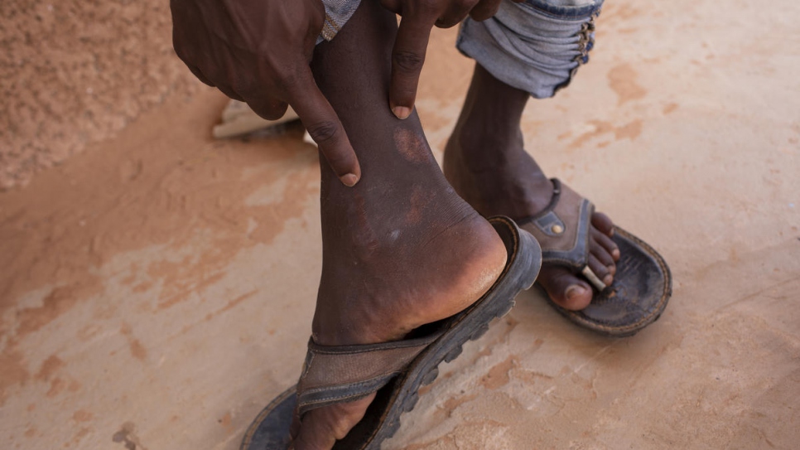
The worn sandal sole seen at (628, 291) and the point at (349, 211): distance? Measure in inches. Answer: 11.8 in.
Which is nearest the camera out of the point at (349, 211) and the point at (513, 178)? Answer: The point at (349, 211).
How far is the worn sandal sole seen at (628, 291) from me, looking through this camera? Measure in inches. Answer: 26.8 in.
What's the distance to the point at (407, 295) from the camera position? Measure in inches. Answer: 21.5 in.
Find out if the point at (403, 361) is farther than 9 in from the camera Answer: Yes.
How far off is the point at (513, 178) from the point at (407, 295)? Measure in inches. Answer: 8.5 in.
